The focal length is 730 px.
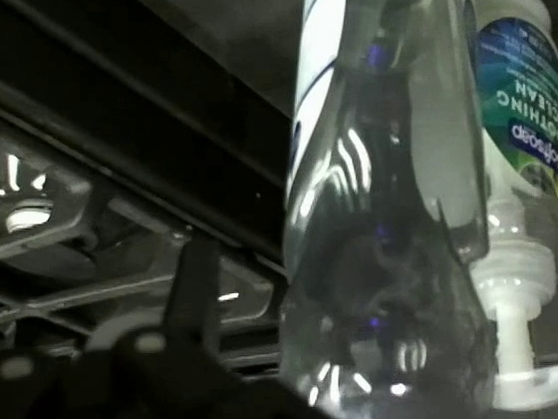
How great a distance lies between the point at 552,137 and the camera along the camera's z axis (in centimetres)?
27.3

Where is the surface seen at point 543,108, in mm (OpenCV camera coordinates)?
(100, -38, 273)

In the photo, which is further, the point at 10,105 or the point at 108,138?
the point at 108,138

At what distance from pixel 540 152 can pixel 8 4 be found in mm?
205

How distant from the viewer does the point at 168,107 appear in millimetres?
330

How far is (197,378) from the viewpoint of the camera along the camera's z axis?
10.4cm

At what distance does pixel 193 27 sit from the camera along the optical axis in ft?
1.124

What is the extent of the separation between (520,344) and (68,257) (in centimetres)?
24.7

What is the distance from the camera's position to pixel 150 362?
0.109 m

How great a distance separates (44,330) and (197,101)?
0.744ft

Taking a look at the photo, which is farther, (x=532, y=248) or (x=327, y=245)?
(x=532, y=248)

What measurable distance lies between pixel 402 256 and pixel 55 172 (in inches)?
6.63

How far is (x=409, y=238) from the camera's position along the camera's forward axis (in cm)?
18.1

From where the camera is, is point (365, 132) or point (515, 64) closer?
point (365, 132)

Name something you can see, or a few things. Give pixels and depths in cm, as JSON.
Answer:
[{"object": "bottle", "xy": [382, 130], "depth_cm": 19.0}]

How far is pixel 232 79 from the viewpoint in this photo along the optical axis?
1.215 ft

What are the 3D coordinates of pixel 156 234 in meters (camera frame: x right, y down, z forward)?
(-0.058, 0.012, 0.348)

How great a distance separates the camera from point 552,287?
25.5 cm
